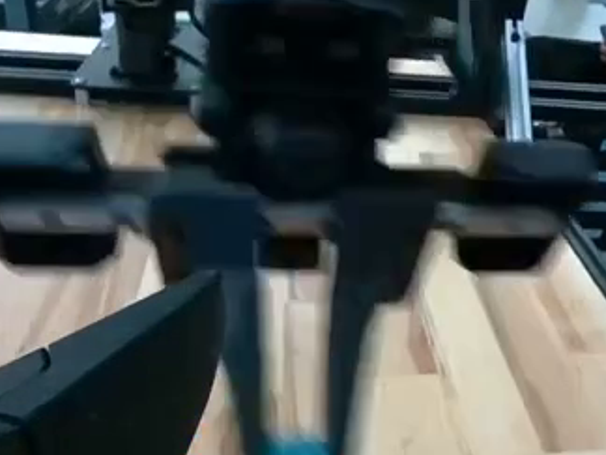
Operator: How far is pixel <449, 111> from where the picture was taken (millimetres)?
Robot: about 701mm
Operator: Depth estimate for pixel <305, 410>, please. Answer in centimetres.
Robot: about 34.4cm
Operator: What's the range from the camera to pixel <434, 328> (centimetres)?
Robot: about 40.2cm
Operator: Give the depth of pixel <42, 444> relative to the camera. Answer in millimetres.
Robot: about 66mm
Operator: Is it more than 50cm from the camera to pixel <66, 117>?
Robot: yes
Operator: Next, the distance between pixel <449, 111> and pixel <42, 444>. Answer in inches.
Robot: about 27.0in
